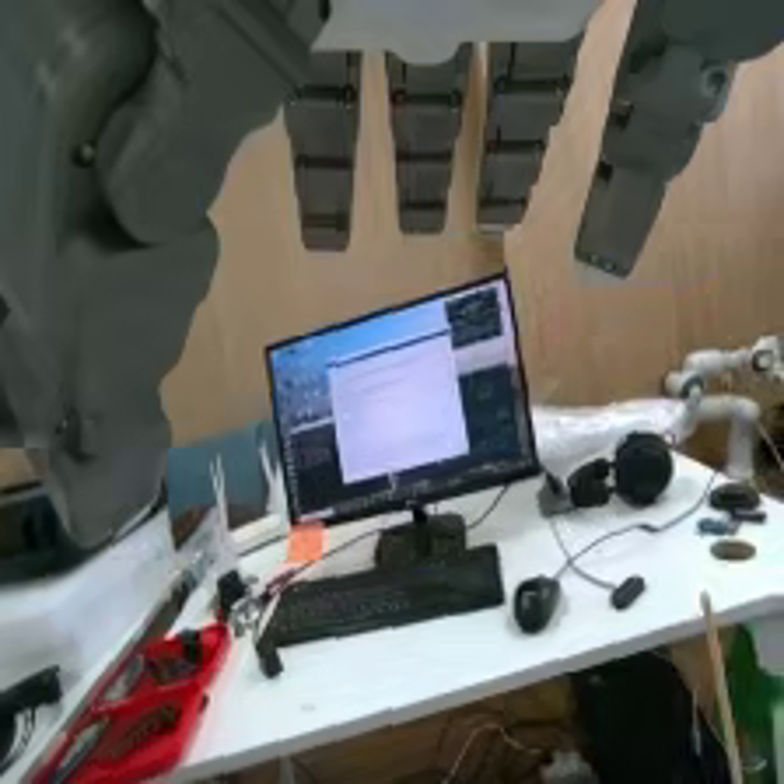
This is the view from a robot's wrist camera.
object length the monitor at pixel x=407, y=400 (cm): 53.3
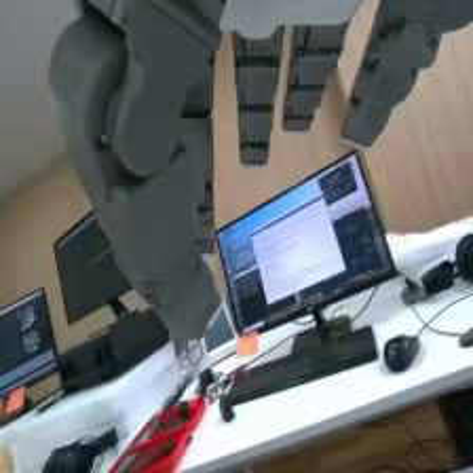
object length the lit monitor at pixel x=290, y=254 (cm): 52.7
